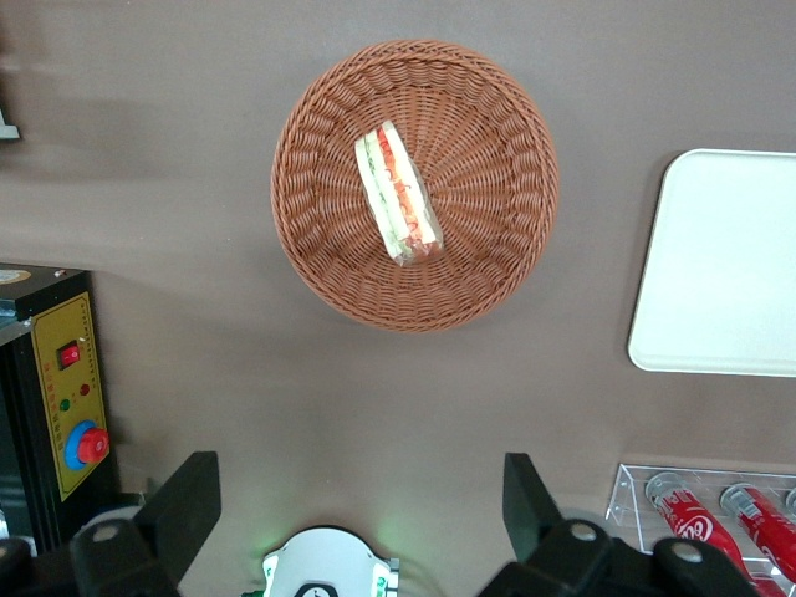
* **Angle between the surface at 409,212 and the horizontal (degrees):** 40 degrees
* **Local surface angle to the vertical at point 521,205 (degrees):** 32 degrees
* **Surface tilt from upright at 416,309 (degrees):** 35 degrees
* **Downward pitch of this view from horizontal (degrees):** 72 degrees
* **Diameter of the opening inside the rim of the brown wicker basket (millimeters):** 274 mm
